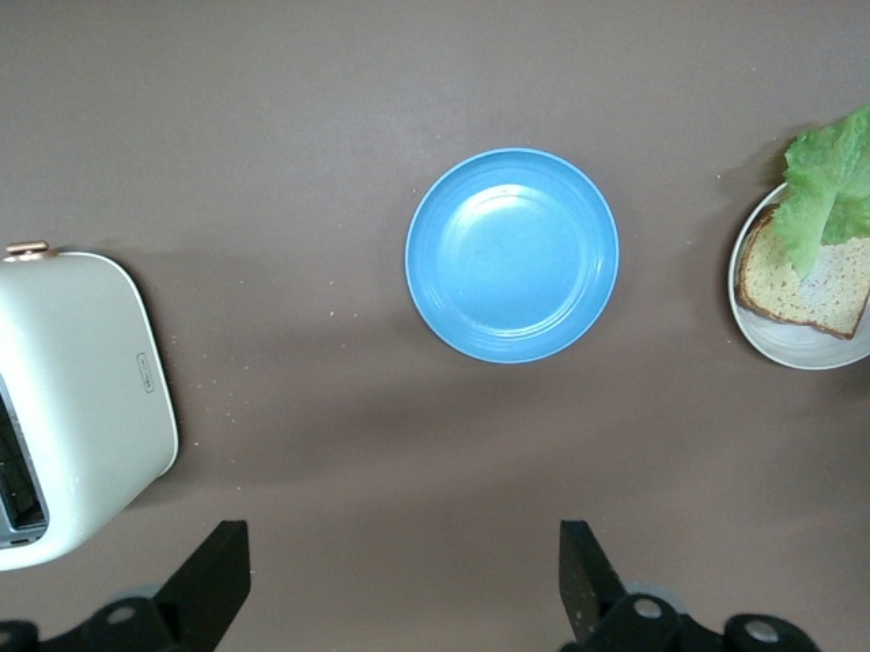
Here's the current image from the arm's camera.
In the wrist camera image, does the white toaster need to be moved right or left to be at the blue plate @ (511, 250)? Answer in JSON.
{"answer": "right"}
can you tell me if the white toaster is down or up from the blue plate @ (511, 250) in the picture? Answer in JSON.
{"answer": "down"}
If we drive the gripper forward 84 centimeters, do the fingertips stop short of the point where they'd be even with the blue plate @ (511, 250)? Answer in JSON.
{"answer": false}
